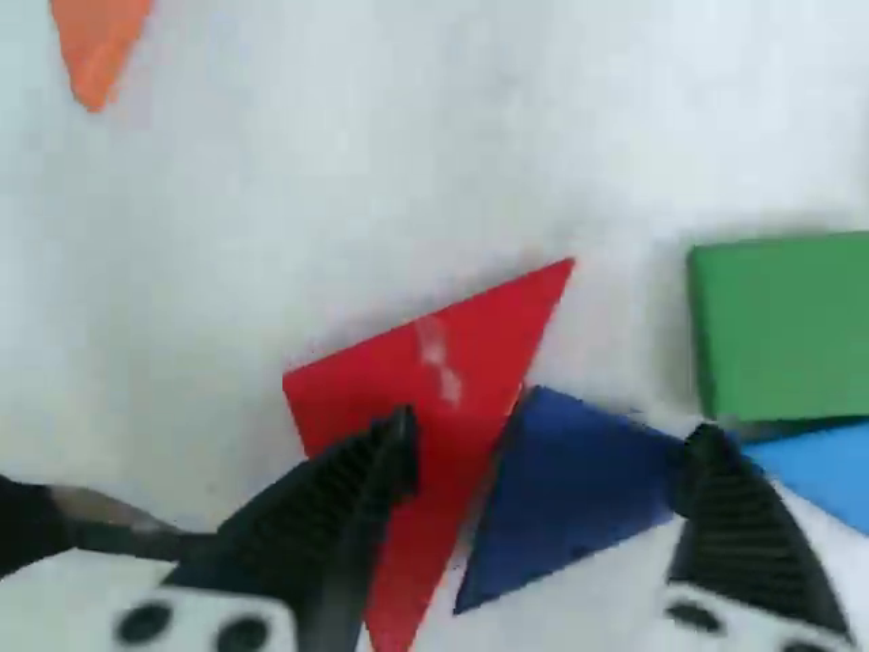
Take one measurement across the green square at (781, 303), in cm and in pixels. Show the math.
Actual span ≈ 3.7 cm
Edge pixels: (777, 239), (789, 418)
Span in pixels = √((789 − 777)² + (418 − 239)²) = 179 px
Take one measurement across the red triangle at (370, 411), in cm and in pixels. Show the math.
Actual span ≈ 5.0 cm
Edge pixels: (285, 375), (488, 461)
Span in pixels = √((488 − 285)² + (461 − 375)²) = 220 px
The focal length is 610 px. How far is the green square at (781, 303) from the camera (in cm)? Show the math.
Depth = focal length × actual span / span in pixels = 610 × 3.7 / 179 = 12.6 cm
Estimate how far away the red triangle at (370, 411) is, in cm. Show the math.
Depth = focal length × actual span / span in pixels = 610 × 5.0 / 220 = 13.9 cm
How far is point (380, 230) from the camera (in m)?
0.14
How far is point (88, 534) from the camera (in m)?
0.15
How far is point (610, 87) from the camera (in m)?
0.14
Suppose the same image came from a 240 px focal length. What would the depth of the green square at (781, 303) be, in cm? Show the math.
Depth = focal length × actual span / span in pixels = 240 × 3.7 / 179 = 5.0 cm
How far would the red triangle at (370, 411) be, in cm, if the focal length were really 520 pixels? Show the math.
Depth = focal length × actual span / span in pixels = 520 × 5.0 / 220 = 11.8 cm
